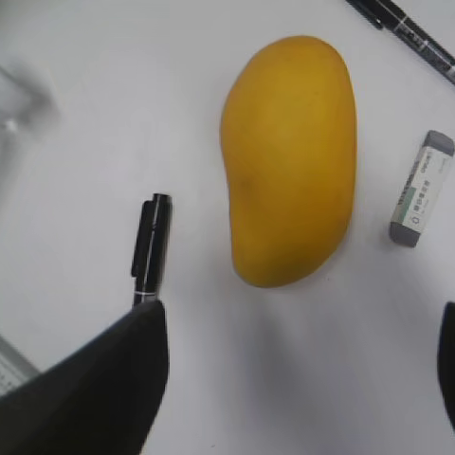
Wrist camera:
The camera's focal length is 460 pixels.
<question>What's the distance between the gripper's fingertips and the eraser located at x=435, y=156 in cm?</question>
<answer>The eraser located at x=435, y=156 lies roughly 15.6 centimeters from the fingertips.</answer>
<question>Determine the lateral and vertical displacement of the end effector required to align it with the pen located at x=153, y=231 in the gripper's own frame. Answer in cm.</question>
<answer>The in-plane displacement from the gripper axis to the pen located at x=153, y=231 amounts to 7.2 centimeters to the left and 2.0 centimeters down.</answer>
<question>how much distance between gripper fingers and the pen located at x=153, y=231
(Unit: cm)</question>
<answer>Distance from the fingertips to the pen located at x=153, y=231: 13.5 centimeters.</answer>
